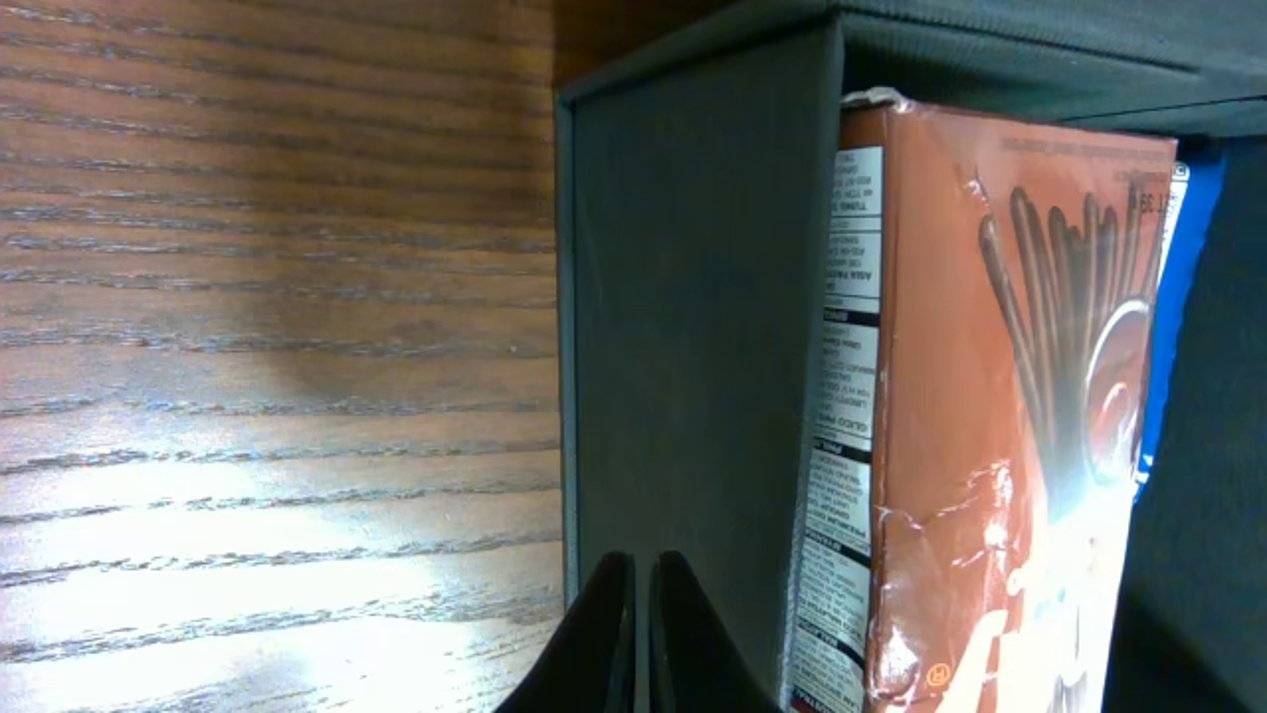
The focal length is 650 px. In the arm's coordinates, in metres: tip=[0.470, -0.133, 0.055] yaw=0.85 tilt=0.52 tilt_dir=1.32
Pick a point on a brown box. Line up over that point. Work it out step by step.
Brown box: pixel (996, 240)
Where the gripper would land: (515, 446)
Offset right in the picture ≈ 0.038 m
Offset up in the picture ≈ 0.051 m
Picture right, in the arm's axes = (cos(yaw), sin(yaw)) = (cos(0.85), sin(0.85)) = (0.660, 0.751)
Picture up, in the arm's axes = (-sin(yaw), cos(yaw)) = (-0.751, 0.660)
Move = offset right * picture right + offset up * picture up = 0.038 * (0.660, 0.751) + 0.051 * (-0.751, 0.660) = (-0.013, 0.062) m
Target = tip + move = (0.470, -0.133) + (-0.013, 0.062) = (0.457, -0.071) m
Length of the move = sqrt((-0.013)^2 + 0.062^2) = 0.063 m
Already lined up (within 0.02 m)? 0.063 >= 0.02, so no
